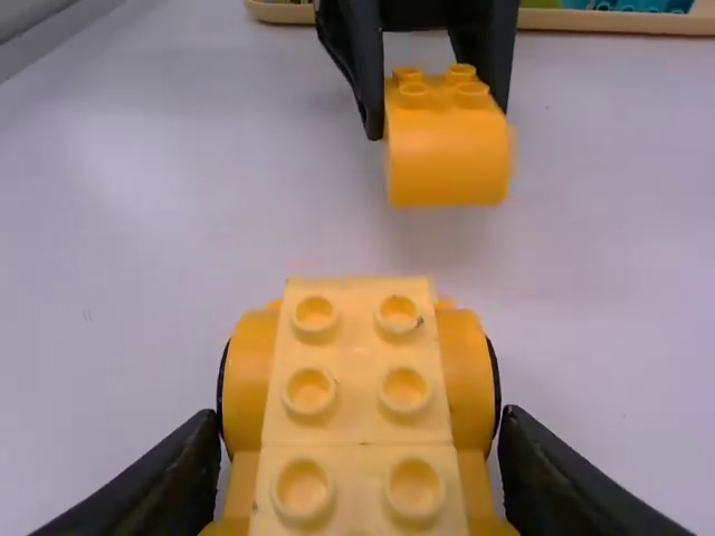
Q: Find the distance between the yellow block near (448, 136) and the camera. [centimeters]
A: The range from the camera to the yellow block near (448, 136) is 11.3 centimeters.
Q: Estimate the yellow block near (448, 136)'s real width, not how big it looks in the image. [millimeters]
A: A gripper closing on the yellow block near (448, 136) needs an opening of about 32 millimeters.
